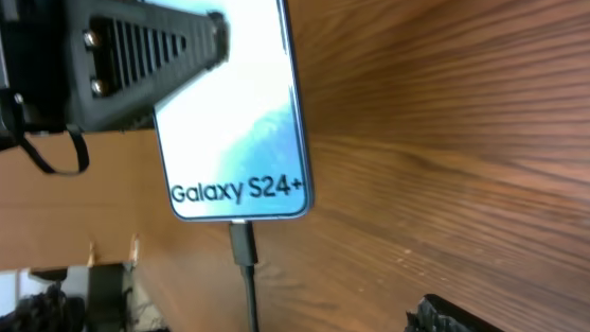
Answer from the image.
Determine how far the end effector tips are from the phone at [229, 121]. roughly 8.2 cm
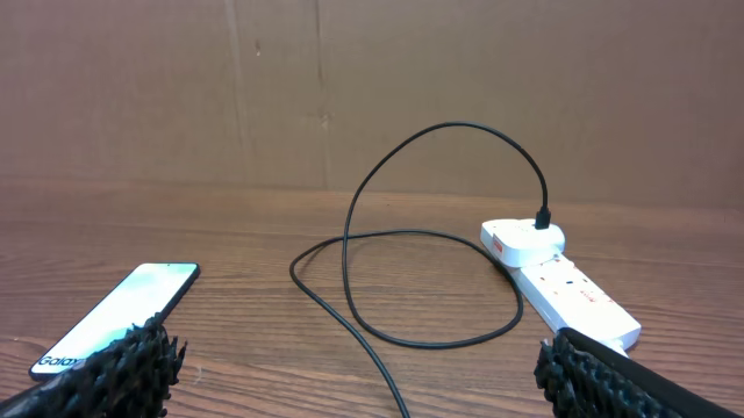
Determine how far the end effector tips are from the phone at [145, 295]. roughly 37.9 cm
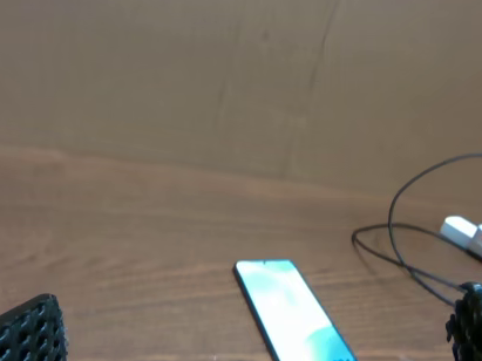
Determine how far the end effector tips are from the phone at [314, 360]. roughly 26.9 cm
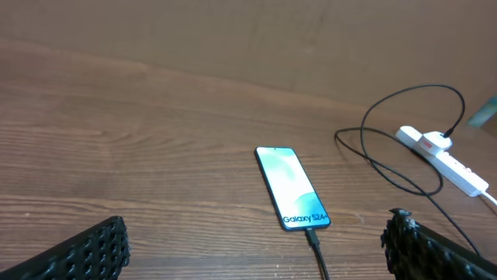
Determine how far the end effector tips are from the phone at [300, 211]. roughly 27.6 cm
